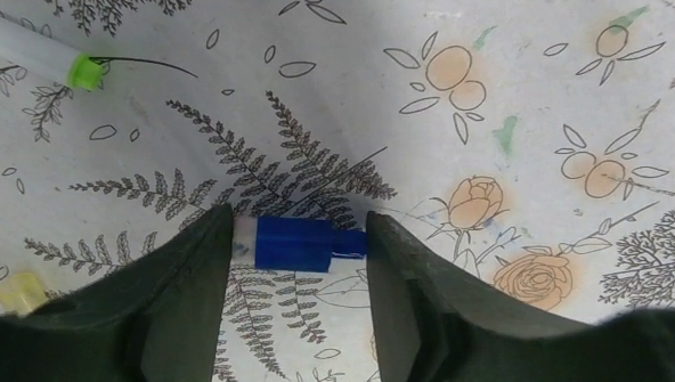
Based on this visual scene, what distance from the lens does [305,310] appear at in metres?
0.172

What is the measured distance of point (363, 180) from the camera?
0.487ft

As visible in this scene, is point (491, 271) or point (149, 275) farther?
point (491, 271)

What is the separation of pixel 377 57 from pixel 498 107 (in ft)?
0.123

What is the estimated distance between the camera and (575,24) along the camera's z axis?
0.129m

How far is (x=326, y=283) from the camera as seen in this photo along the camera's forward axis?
16.7cm

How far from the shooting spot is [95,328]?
0.189 feet

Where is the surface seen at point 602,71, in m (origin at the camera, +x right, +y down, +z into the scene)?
(0.072, -0.033, 0.135)

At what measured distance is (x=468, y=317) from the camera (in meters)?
0.071

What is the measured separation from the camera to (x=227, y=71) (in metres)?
0.131

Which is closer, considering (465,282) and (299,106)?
(465,282)

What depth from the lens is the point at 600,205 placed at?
0.512 ft

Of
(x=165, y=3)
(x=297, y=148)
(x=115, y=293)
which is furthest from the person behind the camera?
(x=297, y=148)

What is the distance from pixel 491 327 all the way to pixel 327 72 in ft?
0.288

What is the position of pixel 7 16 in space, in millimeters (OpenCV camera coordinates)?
(-87, -46, 121)

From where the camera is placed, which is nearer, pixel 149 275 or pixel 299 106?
pixel 149 275

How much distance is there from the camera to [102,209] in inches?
5.91

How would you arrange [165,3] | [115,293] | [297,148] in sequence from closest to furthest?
[115,293] < [165,3] < [297,148]

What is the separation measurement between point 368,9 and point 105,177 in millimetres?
92

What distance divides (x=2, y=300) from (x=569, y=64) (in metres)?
0.189

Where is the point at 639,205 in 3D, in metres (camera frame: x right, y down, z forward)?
(0.093, 0.004, 0.156)

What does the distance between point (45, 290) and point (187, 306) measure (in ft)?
0.344

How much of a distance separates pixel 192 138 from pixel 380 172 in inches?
2.21
